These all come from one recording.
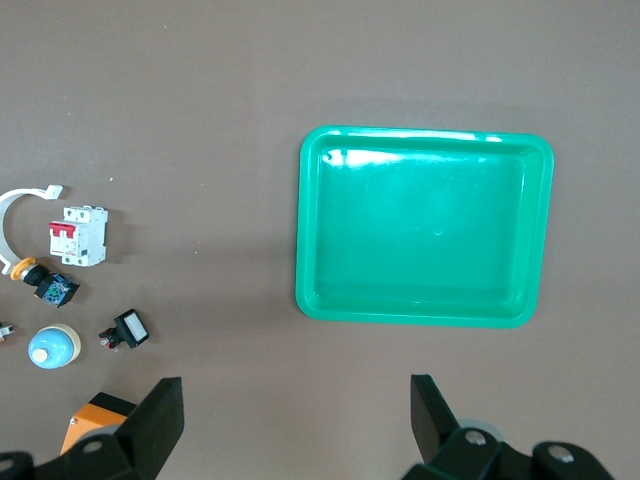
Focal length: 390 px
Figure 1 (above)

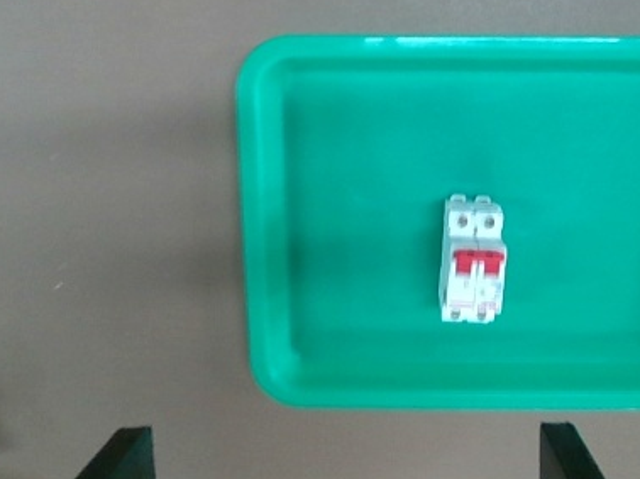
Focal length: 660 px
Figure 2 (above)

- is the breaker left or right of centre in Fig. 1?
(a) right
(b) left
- b
